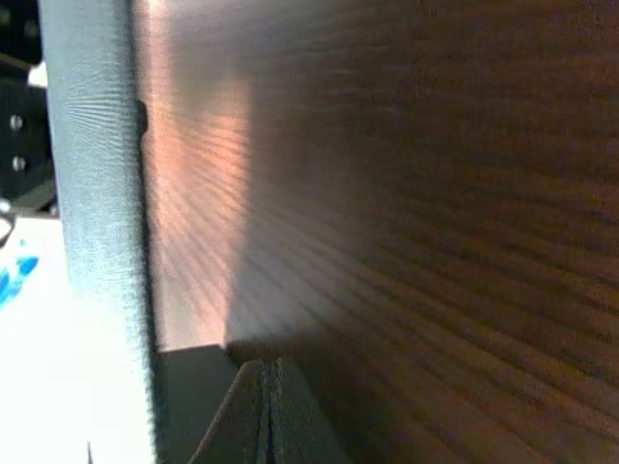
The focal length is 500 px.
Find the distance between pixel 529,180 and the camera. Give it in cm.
About 11.2 cm.
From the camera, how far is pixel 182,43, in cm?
About 32.1 cm.
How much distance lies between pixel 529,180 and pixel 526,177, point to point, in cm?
About 0.1 cm.
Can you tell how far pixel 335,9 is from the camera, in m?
About 0.169 m.
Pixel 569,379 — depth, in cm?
About 10.9 cm.
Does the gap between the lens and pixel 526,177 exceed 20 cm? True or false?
False.
